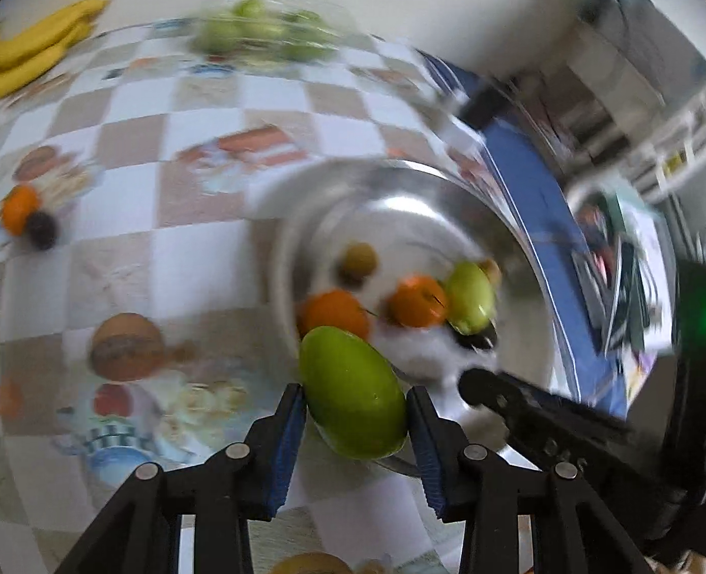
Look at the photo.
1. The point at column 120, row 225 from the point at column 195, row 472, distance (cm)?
17.6
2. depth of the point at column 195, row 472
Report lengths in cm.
6.5
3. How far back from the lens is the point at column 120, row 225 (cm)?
16.4
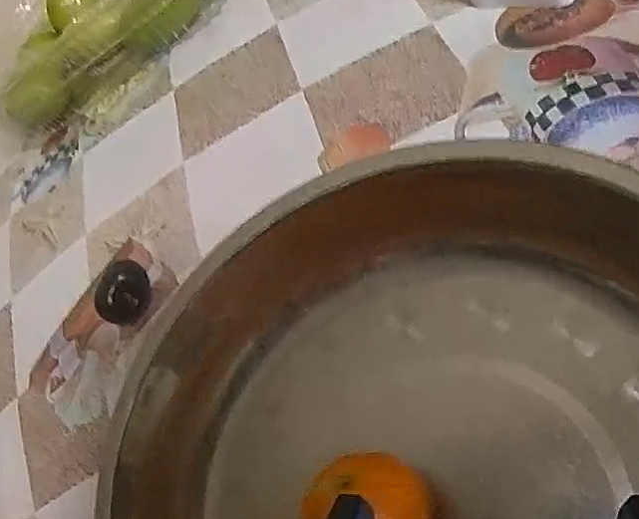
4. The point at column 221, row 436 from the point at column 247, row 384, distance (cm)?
2.1
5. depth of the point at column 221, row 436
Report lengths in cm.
21.4
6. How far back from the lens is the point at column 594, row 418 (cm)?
16.2
